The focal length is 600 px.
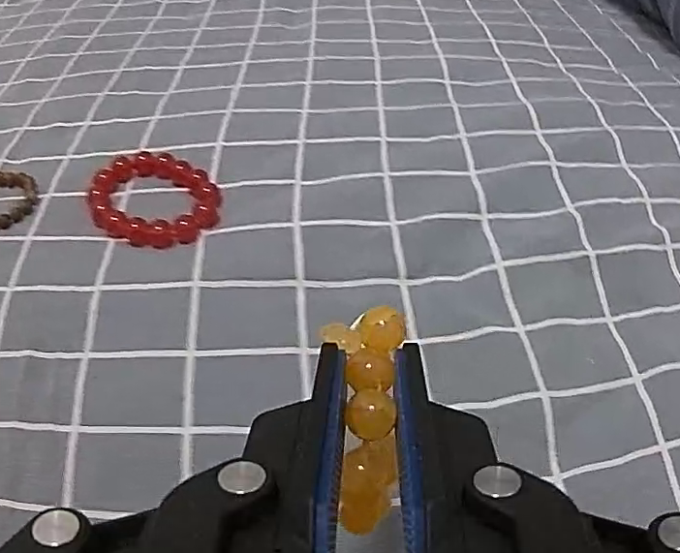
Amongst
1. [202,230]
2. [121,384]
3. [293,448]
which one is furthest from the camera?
[202,230]

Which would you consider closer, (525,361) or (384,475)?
(384,475)

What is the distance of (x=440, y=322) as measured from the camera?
0.880ft

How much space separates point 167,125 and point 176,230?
104mm

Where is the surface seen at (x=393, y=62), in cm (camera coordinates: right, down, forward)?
(4.0, -16.0, 42.5)

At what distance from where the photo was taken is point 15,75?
41.7 centimetres

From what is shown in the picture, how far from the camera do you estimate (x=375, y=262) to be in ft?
0.948

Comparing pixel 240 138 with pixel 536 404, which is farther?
pixel 240 138

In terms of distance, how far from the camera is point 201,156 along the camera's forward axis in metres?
0.341

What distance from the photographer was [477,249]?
29.4 cm

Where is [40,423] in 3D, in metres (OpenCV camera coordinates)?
(-0.128, 0.065, 0.226)

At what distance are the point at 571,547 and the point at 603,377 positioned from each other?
20.3cm

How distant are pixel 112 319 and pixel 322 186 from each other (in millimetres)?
134

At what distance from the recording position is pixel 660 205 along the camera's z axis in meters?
0.304

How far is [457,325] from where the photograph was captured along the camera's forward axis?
266 millimetres

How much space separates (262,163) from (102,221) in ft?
0.322

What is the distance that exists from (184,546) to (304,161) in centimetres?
29.2

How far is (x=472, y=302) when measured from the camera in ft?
0.897

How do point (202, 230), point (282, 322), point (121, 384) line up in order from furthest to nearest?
1. point (202, 230)
2. point (282, 322)
3. point (121, 384)

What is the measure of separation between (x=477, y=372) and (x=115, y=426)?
6.05 inches

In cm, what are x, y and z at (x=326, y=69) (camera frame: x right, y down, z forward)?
(-1.0, -15.0, 41.6)

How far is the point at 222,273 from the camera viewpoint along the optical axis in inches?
11.13

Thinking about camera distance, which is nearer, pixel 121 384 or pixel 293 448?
pixel 293 448
